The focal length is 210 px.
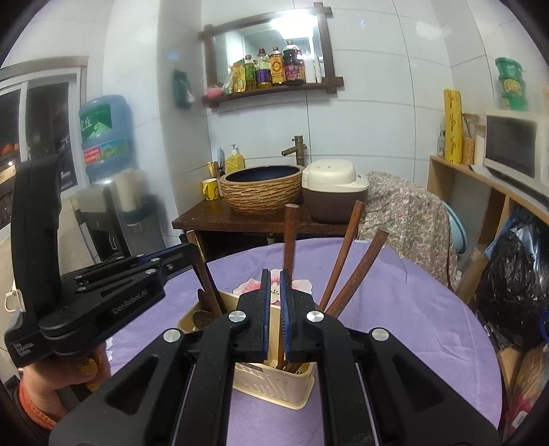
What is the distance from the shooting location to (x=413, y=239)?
25.28 inches

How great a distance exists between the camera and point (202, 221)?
860 millimetres

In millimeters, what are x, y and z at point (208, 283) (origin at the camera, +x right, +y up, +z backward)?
(-71, -67, -213)

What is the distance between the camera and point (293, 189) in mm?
809

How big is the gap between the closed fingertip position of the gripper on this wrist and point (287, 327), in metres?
0.053

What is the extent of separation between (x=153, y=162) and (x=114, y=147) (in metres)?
0.213

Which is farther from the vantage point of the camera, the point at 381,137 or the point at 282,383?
the point at 381,137

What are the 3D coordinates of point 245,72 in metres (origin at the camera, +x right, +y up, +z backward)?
(-0.145, 0.758, -0.871)

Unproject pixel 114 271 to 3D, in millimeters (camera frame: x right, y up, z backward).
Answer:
(-128, -40, -129)

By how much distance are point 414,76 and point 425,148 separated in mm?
410

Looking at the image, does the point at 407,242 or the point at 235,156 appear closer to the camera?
the point at 407,242

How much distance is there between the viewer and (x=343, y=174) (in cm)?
62.6

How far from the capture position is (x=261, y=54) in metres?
0.825

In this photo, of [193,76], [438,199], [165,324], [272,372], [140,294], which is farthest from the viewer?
[193,76]

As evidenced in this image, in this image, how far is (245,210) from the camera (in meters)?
0.831

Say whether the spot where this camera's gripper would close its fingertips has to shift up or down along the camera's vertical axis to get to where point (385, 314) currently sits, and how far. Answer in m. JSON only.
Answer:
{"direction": "down", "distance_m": 0.136}

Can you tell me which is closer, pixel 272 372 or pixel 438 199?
pixel 272 372

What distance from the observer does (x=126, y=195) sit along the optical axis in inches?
27.74

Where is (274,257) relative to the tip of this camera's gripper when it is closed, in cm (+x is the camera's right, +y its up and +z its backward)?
(-0.1, -5.3, -39.8)

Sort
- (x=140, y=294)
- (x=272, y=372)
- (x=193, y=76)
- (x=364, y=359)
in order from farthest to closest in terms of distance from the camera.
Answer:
(x=193, y=76) → (x=272, y=372) → (x=140, y=294) → (x=364, y=359)

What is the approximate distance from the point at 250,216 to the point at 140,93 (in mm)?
804

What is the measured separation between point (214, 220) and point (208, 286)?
66.1 cm

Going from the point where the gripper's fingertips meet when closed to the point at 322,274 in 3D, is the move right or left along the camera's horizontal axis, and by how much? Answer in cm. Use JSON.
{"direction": "right", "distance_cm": 10.8}

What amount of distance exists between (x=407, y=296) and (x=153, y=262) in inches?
17.16

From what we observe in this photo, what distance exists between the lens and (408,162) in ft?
3.103

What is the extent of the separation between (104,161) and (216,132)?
2.172 feet

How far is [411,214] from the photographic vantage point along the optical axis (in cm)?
61.0
